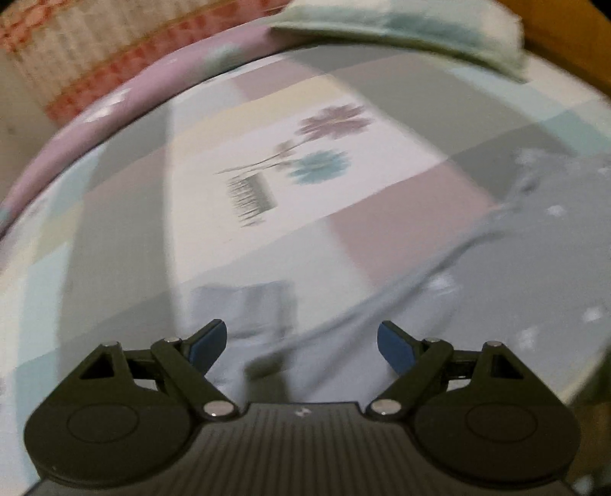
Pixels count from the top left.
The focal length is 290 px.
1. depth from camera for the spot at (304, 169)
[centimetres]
34.7 cm
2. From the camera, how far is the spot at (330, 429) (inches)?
2.1 in
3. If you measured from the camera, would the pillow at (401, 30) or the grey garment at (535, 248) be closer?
the grey garment
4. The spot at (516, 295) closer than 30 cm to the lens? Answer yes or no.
yes
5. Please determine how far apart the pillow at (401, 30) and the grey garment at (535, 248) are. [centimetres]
62.1 cm
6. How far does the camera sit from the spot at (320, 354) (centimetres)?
21.6 cm
